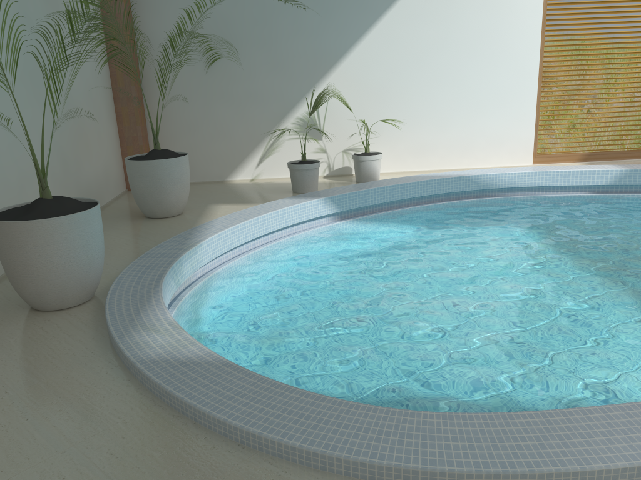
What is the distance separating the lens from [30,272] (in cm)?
342

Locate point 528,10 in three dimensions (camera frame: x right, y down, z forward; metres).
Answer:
(2.76, -3.05, 7.39)

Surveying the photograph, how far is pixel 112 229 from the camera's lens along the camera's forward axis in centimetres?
560

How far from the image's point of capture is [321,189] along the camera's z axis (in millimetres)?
7091

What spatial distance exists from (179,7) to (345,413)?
646 cm

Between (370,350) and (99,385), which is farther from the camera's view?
(370,350)

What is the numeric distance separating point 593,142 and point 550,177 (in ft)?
27.6

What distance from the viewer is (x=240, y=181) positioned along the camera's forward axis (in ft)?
25.8

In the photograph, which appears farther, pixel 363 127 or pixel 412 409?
pixel 363 127

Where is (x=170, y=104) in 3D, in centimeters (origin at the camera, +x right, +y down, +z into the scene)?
(-203, -185, 752)

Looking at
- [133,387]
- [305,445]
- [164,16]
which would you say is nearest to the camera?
[305,445]

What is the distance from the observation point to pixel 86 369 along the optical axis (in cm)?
286

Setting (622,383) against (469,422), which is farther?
(622,383)

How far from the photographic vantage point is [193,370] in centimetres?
264

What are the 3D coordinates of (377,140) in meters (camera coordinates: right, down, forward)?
(0.80, -1.39, 7.79)

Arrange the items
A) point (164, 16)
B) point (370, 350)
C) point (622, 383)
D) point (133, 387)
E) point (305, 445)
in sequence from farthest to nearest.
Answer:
1. point (164, 16)
2. point (370, 350)
3. point (622, 383)
4. point (133, 387)
5. point (305, 445)

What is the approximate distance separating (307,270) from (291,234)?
116 centimetres

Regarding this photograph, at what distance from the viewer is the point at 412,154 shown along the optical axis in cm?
787

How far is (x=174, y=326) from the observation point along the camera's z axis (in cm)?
313

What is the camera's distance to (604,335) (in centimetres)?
352

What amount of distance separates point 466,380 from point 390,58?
215 inches

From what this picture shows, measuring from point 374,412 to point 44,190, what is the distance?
8.52 feet

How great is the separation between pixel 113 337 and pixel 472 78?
20.4 ft
